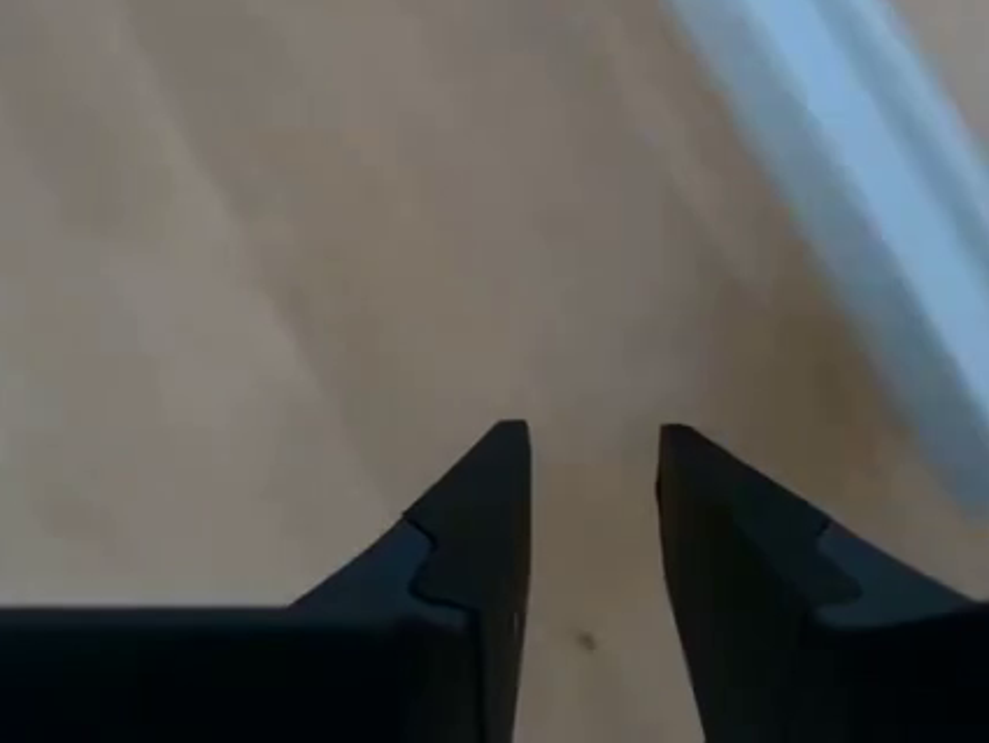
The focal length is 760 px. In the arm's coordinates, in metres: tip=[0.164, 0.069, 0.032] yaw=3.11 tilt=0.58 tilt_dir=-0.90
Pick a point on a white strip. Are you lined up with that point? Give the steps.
White strip: at (987, 355)
Where the gripper would land: (642, 438)
Offset right in the picture ≈ 0.057 m
Offset up in the picture ≈ 0.015 m
Picture right, in the arm's axes = (cos(yaw), sin(yaw)) = (cos(3.11), sin(3.11)) = (-1.000, 0.032)
Picture up, in the arm's axes = (-sin(yaw), cos(yaw)) = (-0.032, -1.000)
Move = offset right * picture right + offset up * picture up = 0.057 * (-1.000, 0.032) + 0.015 * (-0.032, -1.000) = (-0.057, -0.013) m
New position = tip + move = (0.164, 0.069) + (-0.057, -0.013) = (0.107, 0.056) m
Length of the move = sqrt((-0.057)^2 + (-0.013)^2) = 0.058 m
Lined up (within 0.02 m)? 0.058 >= 0.02, so no
